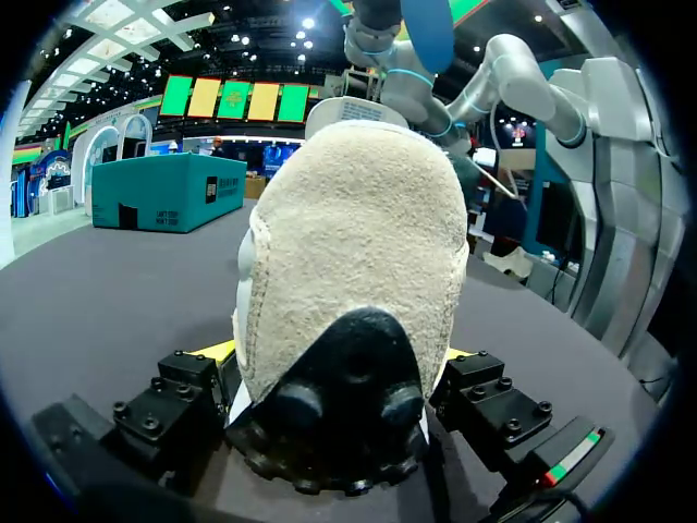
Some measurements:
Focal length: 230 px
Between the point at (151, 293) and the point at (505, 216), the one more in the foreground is the point at (151, 293).
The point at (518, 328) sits 188 mm from the camera.
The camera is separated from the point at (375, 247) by 57 mm.
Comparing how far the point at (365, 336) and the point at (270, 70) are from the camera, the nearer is the point at (365, 336).
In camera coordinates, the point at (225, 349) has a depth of 89 mm.
